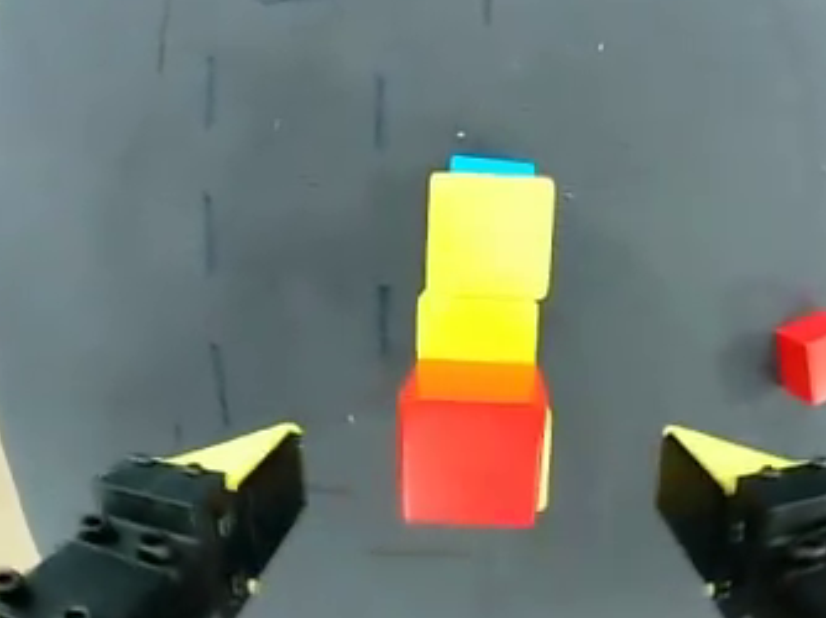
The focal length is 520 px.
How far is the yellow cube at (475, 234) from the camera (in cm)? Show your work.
Physical size ≈ 3.0 cm
Edges: (430, 232), (553, 239)
Size in pixels = sqrt((553 - 430)^2 + (239 - 232)^2) = 123 px
Depth = focal length * physical size / size in pixels = 520 * 3.0 / 123 = 12.7 cm
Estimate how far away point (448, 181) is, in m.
0.126
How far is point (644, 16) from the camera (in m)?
0.207
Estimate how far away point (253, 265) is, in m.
0.219
